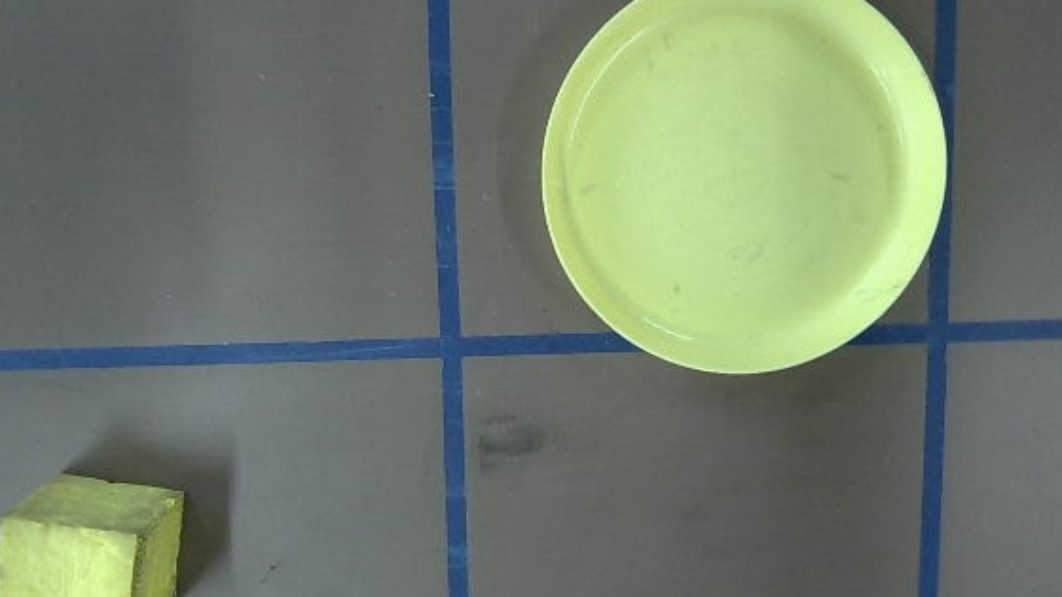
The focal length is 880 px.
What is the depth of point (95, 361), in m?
0.42
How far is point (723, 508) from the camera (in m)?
0.44
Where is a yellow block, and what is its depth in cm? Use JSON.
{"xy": [88, 550], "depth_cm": 37.6}
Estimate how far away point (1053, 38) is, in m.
0.41
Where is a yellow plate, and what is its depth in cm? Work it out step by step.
Location: (746, 154)
Opposite edges: (543, 168), (945, 168)
Size in pixels = 945 − 543 = 402 px
True size ≈ 18.5 cm
Distance = focal length × true size ÷ size in pixels = 880 × 18.5 ÷ 402 = 40.5 cm
